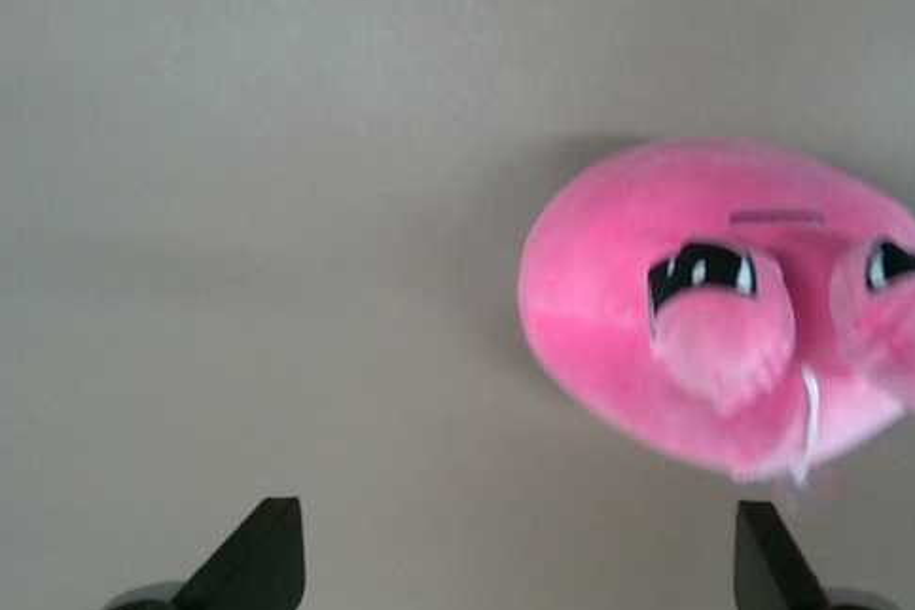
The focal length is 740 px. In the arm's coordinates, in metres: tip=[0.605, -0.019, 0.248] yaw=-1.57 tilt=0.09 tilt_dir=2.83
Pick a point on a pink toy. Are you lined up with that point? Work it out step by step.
Pink toy: pixel (730, 296)
Where the gripper would land: (550, 349)
Offset right in the picture ≈ 0.063 m
Offset up in the picture ≈ 0.037 m
Picture right, in the arm's axes = (cos(yaw), sin(yaw)) = (cos(-1.57), sin(-1.57)) = (0.001, -1.000)
Picture up, in the arm's axes = (-sin(yaw), cos(yaw)) = (1.000, 0.001)
Move = offset right × picture right + offset up × picture up = 0.063 × (0.001, -1.000) + 0.037 × (1.000, 0.001) = (0.037, -0.063) m
Goal = tip + move = (0.605, -0.019) + (0.037, -0.063) = (0.642, -0.082) m
Distance to move = √(0.037² + (-0.063)²) = 0.073 m
Lined up (within 0.02 m)? 0.073 ≥ 0.02, so no
